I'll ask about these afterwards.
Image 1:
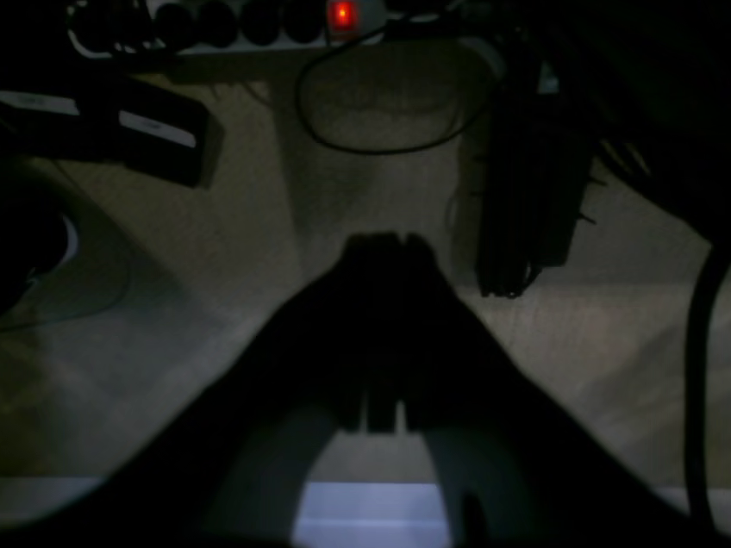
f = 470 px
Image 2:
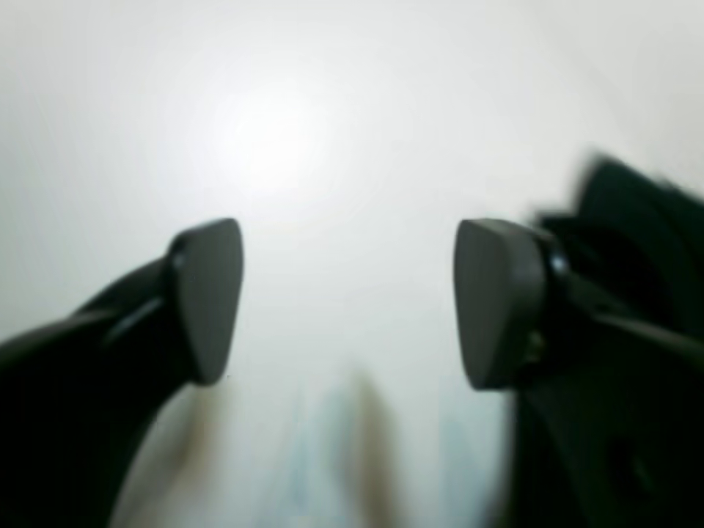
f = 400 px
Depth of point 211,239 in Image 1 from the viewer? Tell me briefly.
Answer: Its depth is about 74.4 cm.
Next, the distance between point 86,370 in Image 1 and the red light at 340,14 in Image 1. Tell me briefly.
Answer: Best guess: 87.2 cm.
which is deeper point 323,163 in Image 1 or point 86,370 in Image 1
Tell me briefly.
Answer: Point 86,370 in Image 1, I'd say.
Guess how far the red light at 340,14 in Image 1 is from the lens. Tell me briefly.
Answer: Close to 44.6 cm.
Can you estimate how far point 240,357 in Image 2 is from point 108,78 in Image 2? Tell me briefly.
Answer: I'd say 13.8 cm.
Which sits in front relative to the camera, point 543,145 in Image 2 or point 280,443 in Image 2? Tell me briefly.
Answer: point 280,443 in Image 2
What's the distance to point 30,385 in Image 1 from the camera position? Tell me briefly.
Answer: Point 30,385 in Image 1 sits about 101.1 cm away.
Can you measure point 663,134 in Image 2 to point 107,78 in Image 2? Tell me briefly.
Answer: Best guess: 33.0 cm.
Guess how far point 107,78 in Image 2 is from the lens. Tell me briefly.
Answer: It's roughly 17.8 cm from the lens.
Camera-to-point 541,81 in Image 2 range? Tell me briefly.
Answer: 24.4 cm or so.
